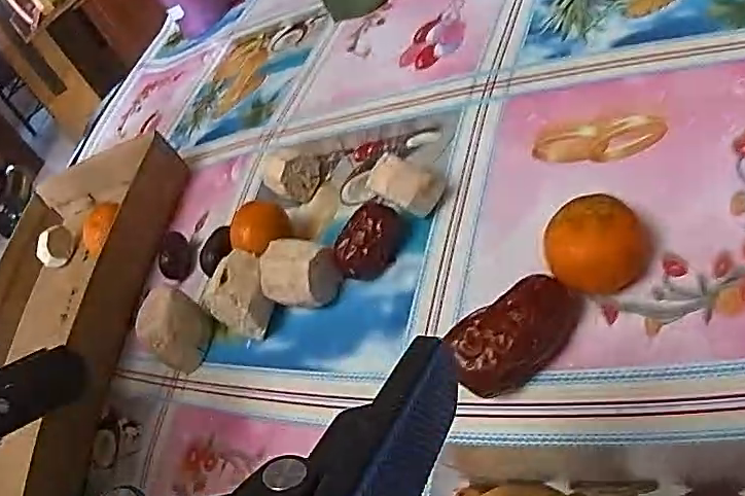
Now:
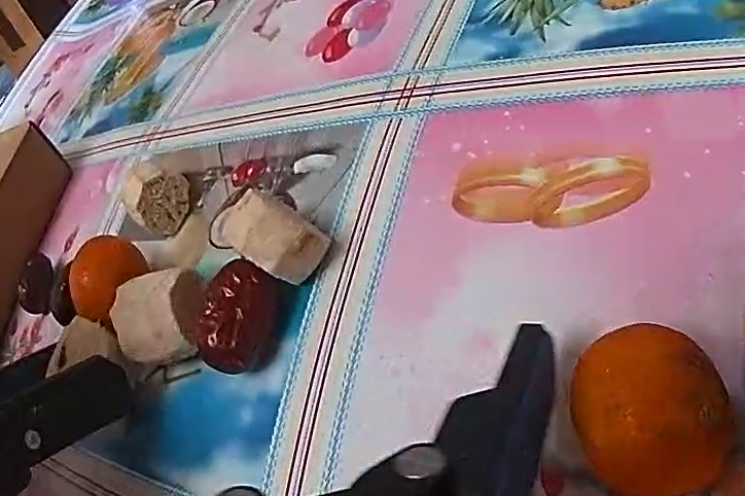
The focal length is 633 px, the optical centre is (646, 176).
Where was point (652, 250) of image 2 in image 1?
[669, 169]
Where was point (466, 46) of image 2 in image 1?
[530, 51]
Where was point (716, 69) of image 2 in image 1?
[709, 53]
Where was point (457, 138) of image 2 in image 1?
[531, 112]
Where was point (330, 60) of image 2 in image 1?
[422, 67]
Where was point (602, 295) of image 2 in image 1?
[637, 199]
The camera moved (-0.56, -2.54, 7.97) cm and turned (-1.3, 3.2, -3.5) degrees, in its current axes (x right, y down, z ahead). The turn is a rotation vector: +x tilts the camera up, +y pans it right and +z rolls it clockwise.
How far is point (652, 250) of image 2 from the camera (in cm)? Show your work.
Same point in image 1: (669, 169)
Lens distortion: small
Without the rotation = (669, 169) rotated by (1.3, -3.2, 3.5) degrees = (634, 155)
Parallax in y = 155 - 250 = -95 px
Pixels from centre = 155 - 176 = -21 px
Depth = (focal length * move down - pixels from centre * move ahead) / parallax = (633 * (-2.54) - (-21) * 7.97) / (-95) = (-1607.82 - (-167.37)) / (-95) = -1440.45 / (-95) = 15.2 cm
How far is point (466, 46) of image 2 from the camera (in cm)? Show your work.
Same point in image 1: (530, 51)
Lens distortion: too large to triangulate
Estimated depth ~ 21.2 cm
